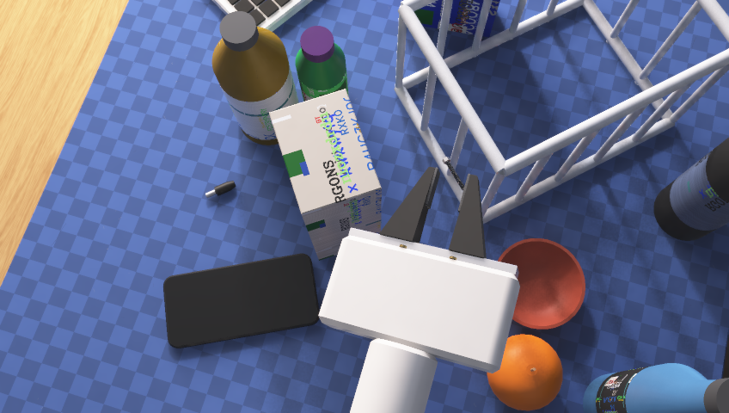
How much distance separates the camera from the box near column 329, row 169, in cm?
53.4 centimeters
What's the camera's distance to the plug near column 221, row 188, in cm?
69.6 centimeters
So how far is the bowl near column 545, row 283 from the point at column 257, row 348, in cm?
28.5 centimeters
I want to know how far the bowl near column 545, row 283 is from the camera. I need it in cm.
66.8 centimeters
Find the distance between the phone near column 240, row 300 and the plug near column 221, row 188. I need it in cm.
11.6 centimeters
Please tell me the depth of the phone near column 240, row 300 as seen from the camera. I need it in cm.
66.4 centimeters
